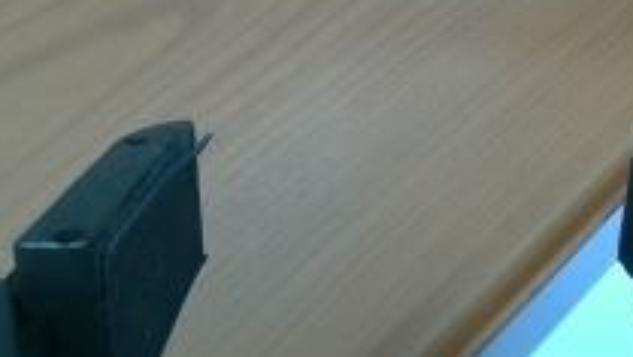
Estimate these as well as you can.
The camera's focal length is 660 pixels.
Of point (1, 46) and point (310, 337), the shallower in depth is point (310, 337).
From point (1, 46) to point (155, 301) it is one hundred thirty-eight millimetres.
Measured point to point, point (295, 186) and point (310, 337) are thirty-eight millimetres apart.
Comparing how far point (607, 80) and point (155, 301) are from the camera, the farther is point (607, 80).
Straight-line distance, point (607, 80) to point (361, 98): sixty-nine millimetres.
